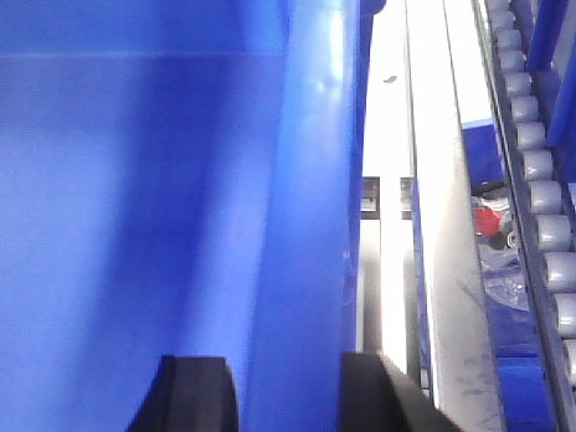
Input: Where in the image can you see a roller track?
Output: [567, 310]
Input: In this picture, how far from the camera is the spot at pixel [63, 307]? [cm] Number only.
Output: 28.0
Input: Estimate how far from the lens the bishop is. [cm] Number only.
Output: Can't see any bishop
